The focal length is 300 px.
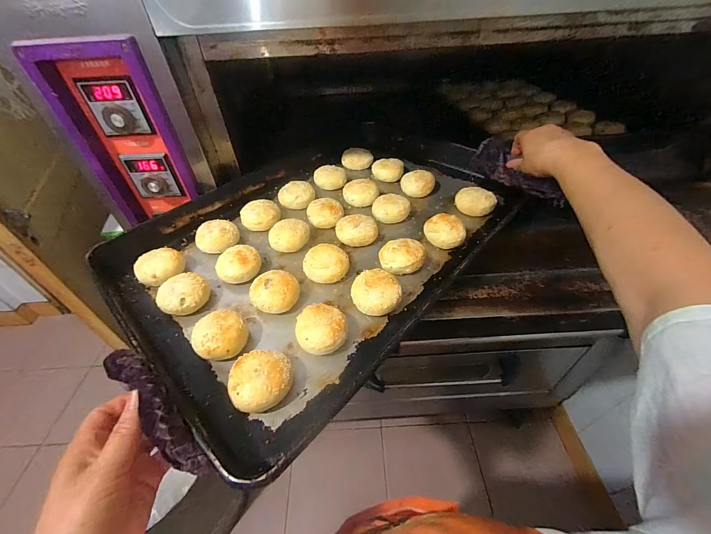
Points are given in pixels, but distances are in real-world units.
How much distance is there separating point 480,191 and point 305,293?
0.332m

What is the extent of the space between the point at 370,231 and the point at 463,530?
1.134 feet

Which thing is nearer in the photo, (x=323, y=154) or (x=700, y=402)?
(x=700, y=402)

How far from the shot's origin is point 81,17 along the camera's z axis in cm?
35.3

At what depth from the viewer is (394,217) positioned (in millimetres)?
488

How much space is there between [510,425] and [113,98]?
1.600 meters

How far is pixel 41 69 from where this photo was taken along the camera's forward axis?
384 millimetres

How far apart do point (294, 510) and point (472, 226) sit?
1363 mm

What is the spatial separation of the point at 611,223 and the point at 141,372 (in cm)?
45.4

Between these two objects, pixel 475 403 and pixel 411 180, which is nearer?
pixel 411 180

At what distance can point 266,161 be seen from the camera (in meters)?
0.568

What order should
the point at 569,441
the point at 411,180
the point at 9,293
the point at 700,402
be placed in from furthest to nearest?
the point at 9,293
the point at 569,441
the point at 411,180
the point at 700,402

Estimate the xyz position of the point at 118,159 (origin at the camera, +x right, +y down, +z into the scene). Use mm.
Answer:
(-376, -171, 481)

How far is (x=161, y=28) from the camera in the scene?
393 mm

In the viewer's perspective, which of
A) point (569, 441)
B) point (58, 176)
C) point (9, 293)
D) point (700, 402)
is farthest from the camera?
point (9, 293)

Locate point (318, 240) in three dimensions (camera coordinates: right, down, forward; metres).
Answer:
(-0.060, -0.043, 0.490)

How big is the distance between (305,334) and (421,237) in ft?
0.797

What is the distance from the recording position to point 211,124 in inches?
19.38

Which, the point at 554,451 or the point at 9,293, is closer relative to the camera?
the point at 554,451

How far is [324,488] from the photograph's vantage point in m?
1.297

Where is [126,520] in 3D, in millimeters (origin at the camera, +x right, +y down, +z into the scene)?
(-163, 180, 216)

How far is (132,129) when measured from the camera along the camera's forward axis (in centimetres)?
44.7

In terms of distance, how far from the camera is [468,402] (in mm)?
1370
